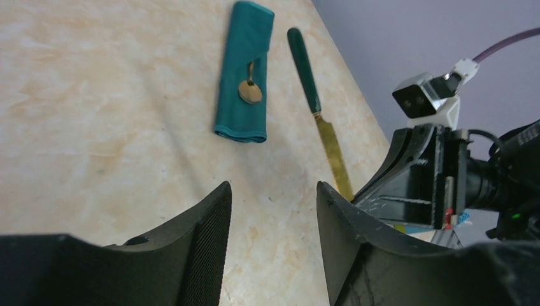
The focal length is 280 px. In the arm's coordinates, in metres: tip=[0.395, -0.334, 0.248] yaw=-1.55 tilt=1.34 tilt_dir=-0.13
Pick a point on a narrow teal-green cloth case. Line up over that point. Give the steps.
Narrow teal-green cloth case: pixel (241, 116)
Where the gripper would land: (168, 236)
Offset right in the image ≈ 0.074 m
Offset up in the image ≈ 0.180 m
Image right, in the arm's axes = (cos(yaw), sin(yaw)) = (cos(-1.55), sin(-1.55)) = (0.021, -1.000)
Image up, in the arm's axes = (-sin(yaw), cos(yaw)) = (1.000, 0.021)
Move = offset right · image right + offset up · image up = 0.074 · (0.021, -1.000) + 0.180 · (1.000, 0.021) = (0.182, -0.070) m
Target = tip + move = (0.395, -0.334) + (0.182, -0.070) = (0.577, -0.404) m
Length of the move = √(0.182² + (-0.070)²) = 0.195 m
Lined up to begin with (within 0.02 m)? 0.195 ≥ 0.02, so no
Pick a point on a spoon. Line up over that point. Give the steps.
Spoon: pixel (250, 92)
Where the gripper would land: (168, 236)
Offset right in the image ≈ 0.084 m
Offset up in the image ≈ 0.221 m
Image right, in the arm's axes = (cos(yaw), sin(yaw)) = (cos(-1.55), sin(-1.55)) = (0.021, -1.000)
Image up, in the arm's axes = (-sin(yaw), cos(yaw)) = (1.000, 0.021)
Move = offset right · image right + offset up · image up = 0.084 · (0.021, -1.000) + 0.221 · (1.000, 0.021) = (0.223, -0.079) m
Target = tip + move = (0.395, -0.334) + (0.223, -0.079) = (0.618, -0.413) m
Length of the move = √(0.223² + (-0.079)²) = 0.237 m
Lined up to begin with (within 0.02 m)? 0.237 ≥ 0.02, so no
